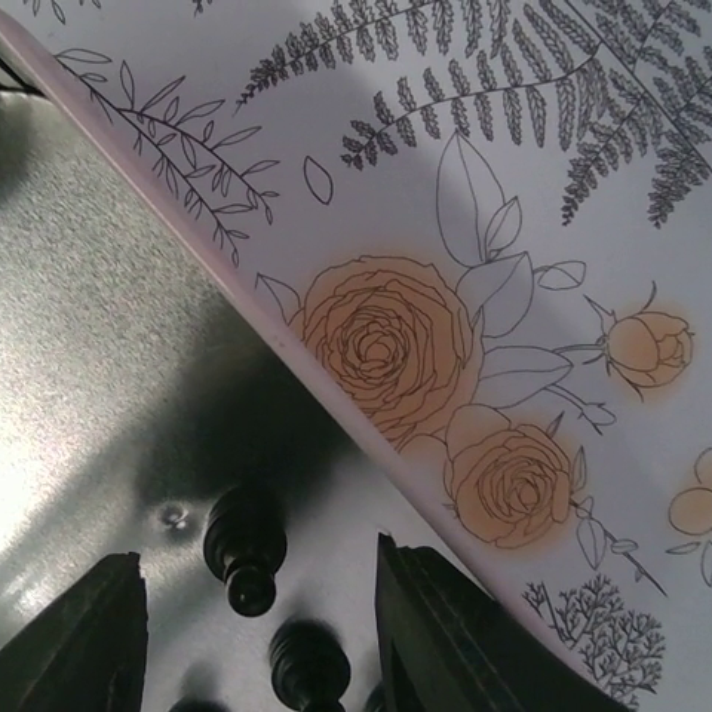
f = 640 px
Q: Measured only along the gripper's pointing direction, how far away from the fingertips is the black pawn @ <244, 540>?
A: 2.0 cm
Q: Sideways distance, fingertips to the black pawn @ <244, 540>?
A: 0.6 cm to the left
